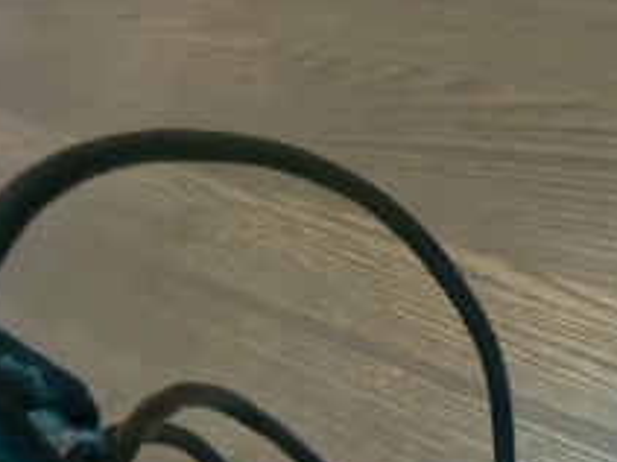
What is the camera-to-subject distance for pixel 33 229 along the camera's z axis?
747 millimetres

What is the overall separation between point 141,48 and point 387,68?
231 millimetres

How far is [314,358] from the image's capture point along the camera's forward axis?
567mm

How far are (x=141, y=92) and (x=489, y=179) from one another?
31.6 cm

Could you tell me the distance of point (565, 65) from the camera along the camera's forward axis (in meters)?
0.602

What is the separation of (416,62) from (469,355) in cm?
23.5

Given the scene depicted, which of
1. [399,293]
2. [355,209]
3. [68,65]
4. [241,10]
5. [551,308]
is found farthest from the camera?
[68,65]

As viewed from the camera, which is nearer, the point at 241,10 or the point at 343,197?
the point at 343,197

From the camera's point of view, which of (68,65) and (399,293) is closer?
(399,293)

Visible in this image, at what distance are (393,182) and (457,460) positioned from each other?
0.198 m

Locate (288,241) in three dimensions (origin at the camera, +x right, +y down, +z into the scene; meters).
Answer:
(-0.011, 0.007, 0.627)

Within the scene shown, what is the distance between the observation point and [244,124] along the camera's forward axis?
0.709m

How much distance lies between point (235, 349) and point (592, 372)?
22.4cm

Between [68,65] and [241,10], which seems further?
[68,65]

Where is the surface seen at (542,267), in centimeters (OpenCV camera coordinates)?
(13.3, 2.0, 52.8)

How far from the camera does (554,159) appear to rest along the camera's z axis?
56.5 centimetres

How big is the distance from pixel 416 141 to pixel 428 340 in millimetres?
149

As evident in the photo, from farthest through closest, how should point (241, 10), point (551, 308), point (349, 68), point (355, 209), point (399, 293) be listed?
1. point (241, 10)
2. point (349, 68)
3. point (355, 209)
4. point (399, 293)
5. point (551, 308)

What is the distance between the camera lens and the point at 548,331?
50.3 cm

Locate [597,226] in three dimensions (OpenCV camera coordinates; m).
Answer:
(0.164, -0.004, 0.526)

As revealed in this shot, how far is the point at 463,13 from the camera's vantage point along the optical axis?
0.671m

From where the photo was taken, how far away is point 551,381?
0.486 m

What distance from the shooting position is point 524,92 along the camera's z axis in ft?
1.985
